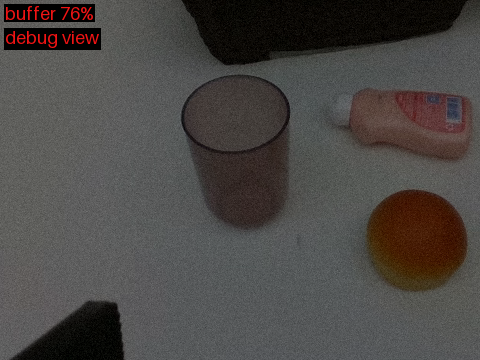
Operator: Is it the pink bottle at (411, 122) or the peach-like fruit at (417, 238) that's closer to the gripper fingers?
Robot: Go with the peach-like fruit.
